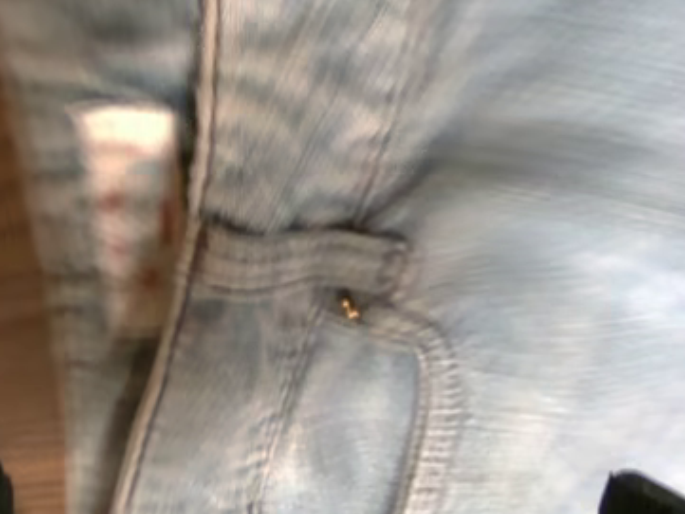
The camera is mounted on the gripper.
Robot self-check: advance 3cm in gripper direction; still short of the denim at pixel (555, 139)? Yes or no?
Yes.
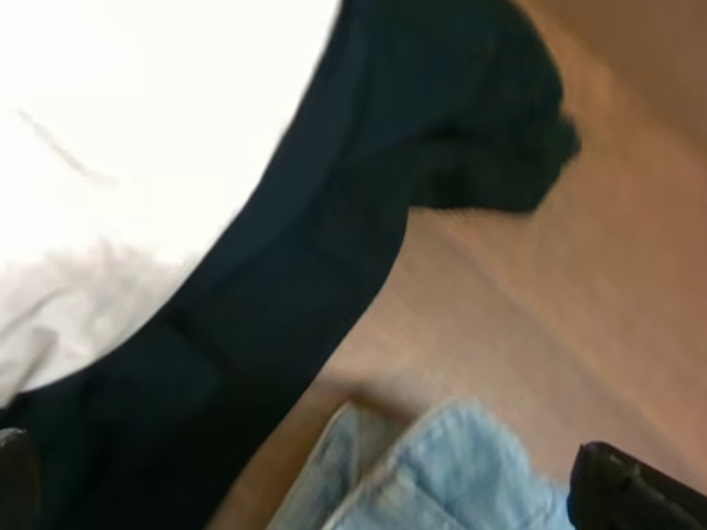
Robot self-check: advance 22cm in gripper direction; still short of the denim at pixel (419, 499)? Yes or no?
No.
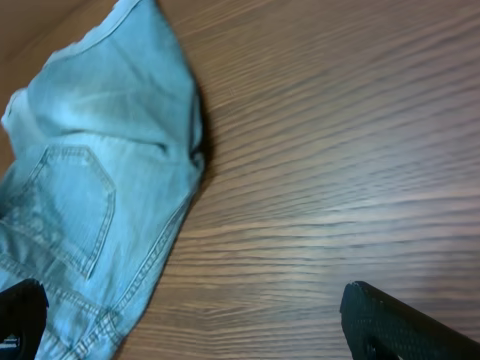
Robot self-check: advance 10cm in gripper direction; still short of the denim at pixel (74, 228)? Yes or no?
Yes.
